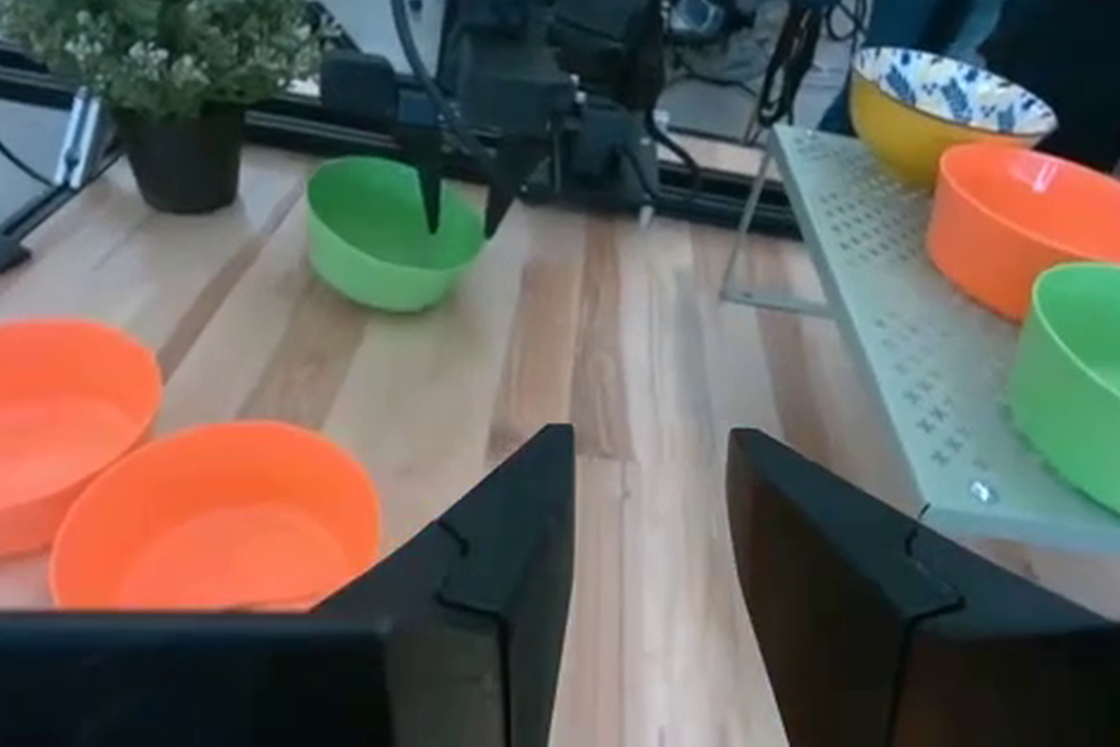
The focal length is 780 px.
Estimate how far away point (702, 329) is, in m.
0.547
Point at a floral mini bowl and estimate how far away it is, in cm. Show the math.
Location: (904, 127)
Edges: (853, 107), (1037, 141)
Size in pixels = sqrt((1037 - 853)^2 + (141 - 107)^2) = 187 px
Actual size ≈ 9.8 cm
Distance = focal length * actual size / size in pixels = 780 * 9.8 / 187 = 40.9 cm
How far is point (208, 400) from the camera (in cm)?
41.6
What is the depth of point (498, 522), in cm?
7.5
